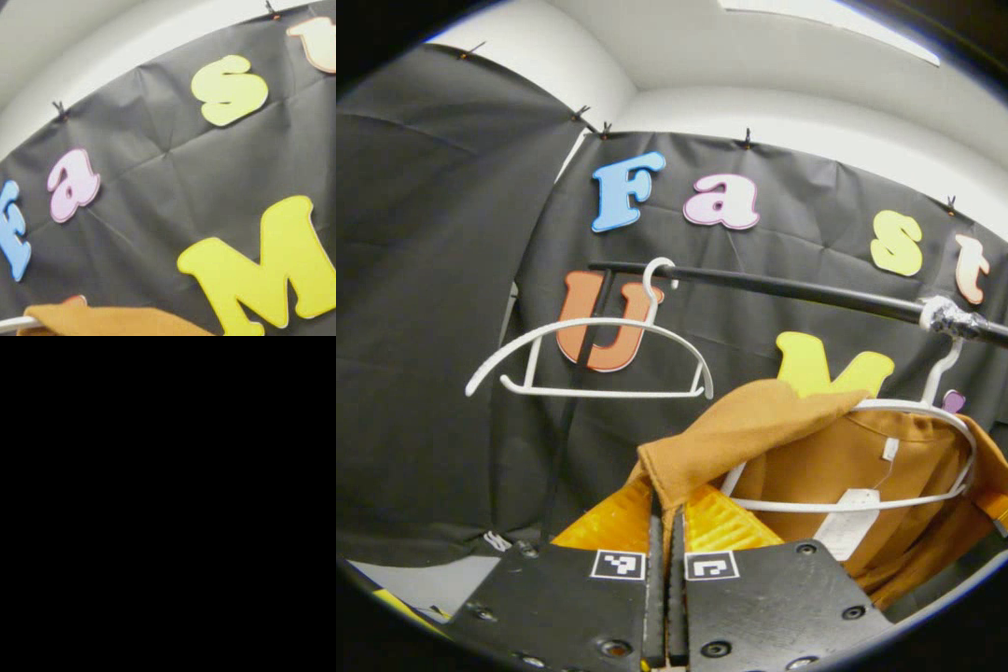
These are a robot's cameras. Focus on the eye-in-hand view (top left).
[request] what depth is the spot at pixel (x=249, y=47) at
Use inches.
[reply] I'd say 39.1 in.
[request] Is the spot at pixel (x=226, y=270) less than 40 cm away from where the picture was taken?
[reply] Nope
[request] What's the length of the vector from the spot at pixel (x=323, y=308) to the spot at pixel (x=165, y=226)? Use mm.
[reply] Straight line: 457 mm.
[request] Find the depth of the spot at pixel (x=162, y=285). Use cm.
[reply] I'd say 74.5 cm.
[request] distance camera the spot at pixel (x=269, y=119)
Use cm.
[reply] That's 83.7 cm.
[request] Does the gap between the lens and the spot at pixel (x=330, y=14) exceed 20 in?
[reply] Yep
